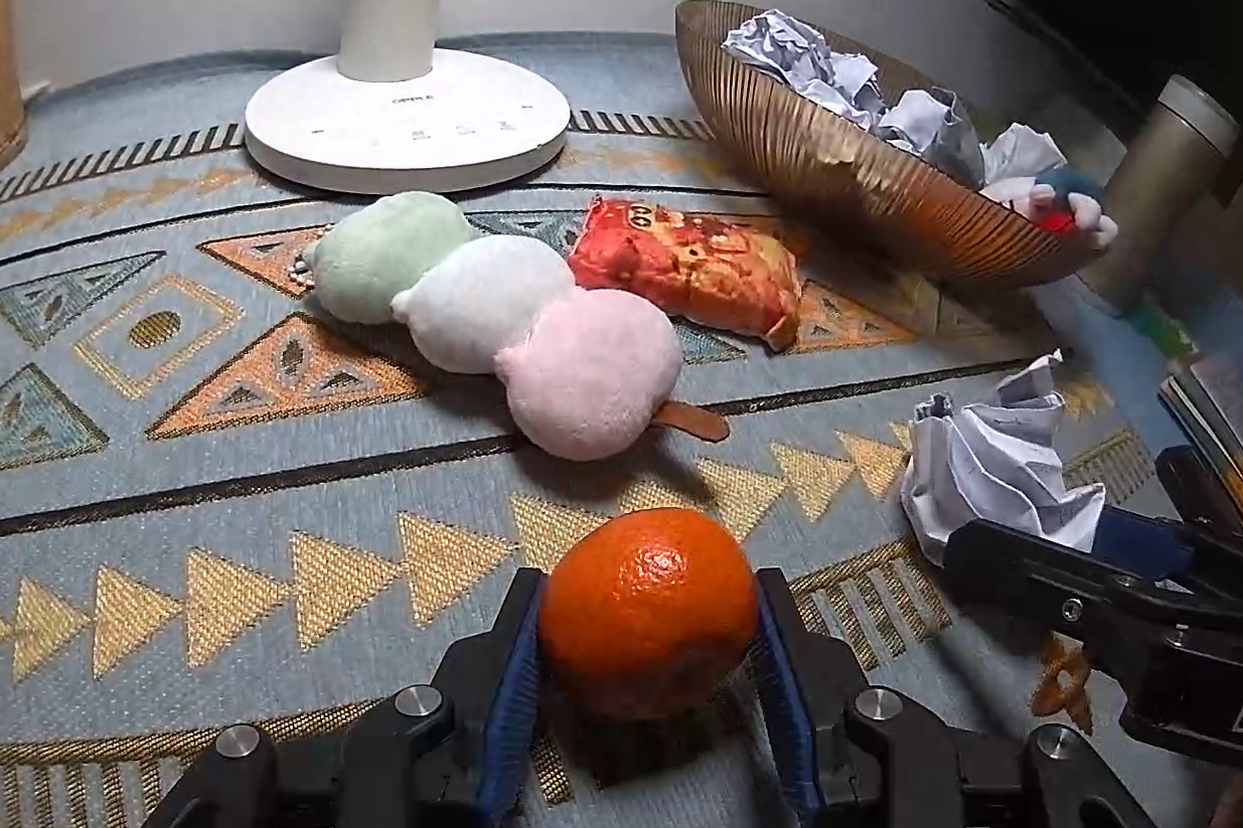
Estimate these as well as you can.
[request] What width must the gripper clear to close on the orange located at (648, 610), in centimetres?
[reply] 3.8 centimetres
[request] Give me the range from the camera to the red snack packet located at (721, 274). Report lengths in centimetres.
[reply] 20.2 centimetres
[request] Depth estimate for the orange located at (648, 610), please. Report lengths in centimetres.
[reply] 9.4 centimetres
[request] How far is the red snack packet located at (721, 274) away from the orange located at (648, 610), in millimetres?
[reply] 137 millimetres
